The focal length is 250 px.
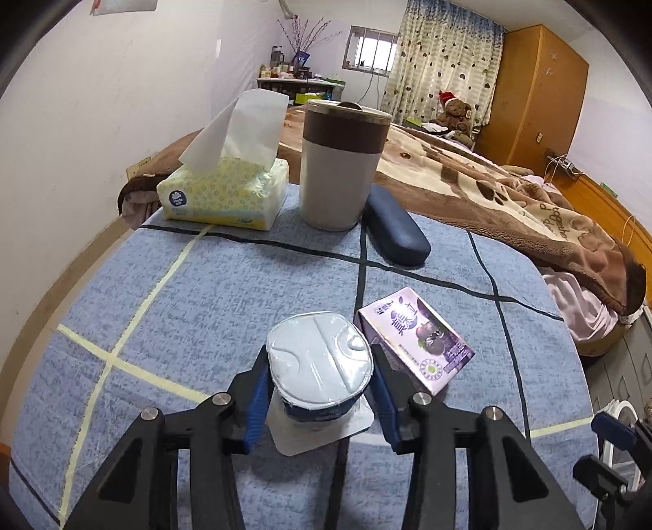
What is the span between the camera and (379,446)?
0.413 ft

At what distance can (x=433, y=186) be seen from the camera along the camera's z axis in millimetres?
581

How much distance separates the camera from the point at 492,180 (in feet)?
2.453

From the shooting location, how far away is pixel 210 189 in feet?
0.710

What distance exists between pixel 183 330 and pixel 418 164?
0.817m

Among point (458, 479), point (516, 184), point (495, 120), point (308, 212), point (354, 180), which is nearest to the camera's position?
point (458, 479)

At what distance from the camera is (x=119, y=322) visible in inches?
5.81

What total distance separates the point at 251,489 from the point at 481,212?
0.646m

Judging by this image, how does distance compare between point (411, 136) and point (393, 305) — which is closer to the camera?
point (393, 305)

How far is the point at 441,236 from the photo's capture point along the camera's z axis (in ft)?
0.981

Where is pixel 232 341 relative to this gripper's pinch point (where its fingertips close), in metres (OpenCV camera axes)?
(-0.061, 0.003, 0.030)

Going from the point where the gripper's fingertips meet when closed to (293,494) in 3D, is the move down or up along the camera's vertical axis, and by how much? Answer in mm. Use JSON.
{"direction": "down", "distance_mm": 77}

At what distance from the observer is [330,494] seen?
10.3 cm

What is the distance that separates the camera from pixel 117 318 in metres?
0.149

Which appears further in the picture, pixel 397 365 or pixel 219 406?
pixel 397 365

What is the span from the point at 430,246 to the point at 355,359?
0.188 meters

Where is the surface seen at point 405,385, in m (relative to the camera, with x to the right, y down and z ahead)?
(0.030, 0.037, 0.084)

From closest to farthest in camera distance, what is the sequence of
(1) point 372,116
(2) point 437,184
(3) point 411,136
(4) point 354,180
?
(1) point 372,116 < (4) point 354,180 < (2) point 437,184 < (3) point 411,136

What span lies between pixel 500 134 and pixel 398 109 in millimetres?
980

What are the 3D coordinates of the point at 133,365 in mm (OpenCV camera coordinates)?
(-131, 54, 130)

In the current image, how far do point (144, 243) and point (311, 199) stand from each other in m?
0.186

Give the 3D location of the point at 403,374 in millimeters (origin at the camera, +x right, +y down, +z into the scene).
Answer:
(31, 35, 91)

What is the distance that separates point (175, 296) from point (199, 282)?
23 mm

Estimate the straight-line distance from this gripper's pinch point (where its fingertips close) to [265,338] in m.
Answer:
0.053

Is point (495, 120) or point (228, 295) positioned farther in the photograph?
point (495, 120)

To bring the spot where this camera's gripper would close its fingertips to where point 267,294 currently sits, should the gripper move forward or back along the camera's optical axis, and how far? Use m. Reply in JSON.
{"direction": "forward", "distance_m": 0.063}

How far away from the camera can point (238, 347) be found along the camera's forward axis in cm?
15.9
